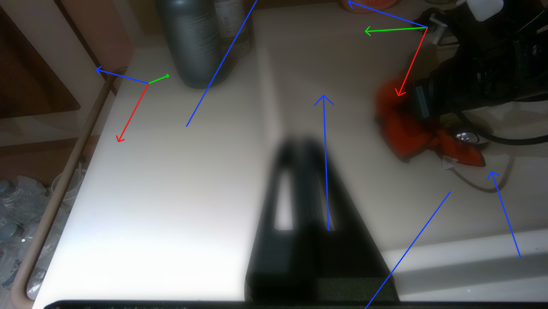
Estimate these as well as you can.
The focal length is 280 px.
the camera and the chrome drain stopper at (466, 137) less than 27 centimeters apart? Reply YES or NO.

NO.

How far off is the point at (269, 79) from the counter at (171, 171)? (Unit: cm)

16.6 centimeters.

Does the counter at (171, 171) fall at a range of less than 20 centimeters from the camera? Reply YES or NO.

NO.

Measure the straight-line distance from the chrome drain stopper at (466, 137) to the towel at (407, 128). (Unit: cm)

11.1 centimeters.

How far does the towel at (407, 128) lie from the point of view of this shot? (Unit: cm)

38.1 centimeters.

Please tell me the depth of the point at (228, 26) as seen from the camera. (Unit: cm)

44.1 centimeters.

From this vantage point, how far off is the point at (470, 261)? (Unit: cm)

20.6 centimeters.

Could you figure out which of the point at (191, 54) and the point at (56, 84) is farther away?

The point at (56, 84).

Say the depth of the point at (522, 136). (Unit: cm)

41.8 centimeters.

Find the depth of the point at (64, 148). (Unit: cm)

71.2 centimeters.

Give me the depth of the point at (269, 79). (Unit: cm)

34.9 centimeters.

